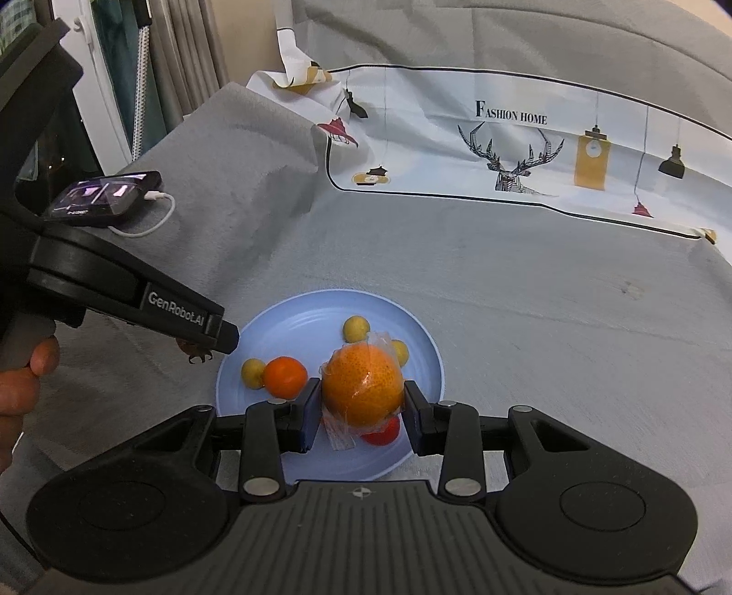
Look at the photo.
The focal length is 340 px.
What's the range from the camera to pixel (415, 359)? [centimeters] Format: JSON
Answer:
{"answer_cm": 30.2}
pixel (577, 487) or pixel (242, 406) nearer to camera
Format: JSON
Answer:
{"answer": "pixel (577, 487)"}
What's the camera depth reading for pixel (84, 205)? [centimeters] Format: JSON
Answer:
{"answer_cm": 25.3}
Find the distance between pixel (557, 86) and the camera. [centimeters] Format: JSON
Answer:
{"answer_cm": 40.8}
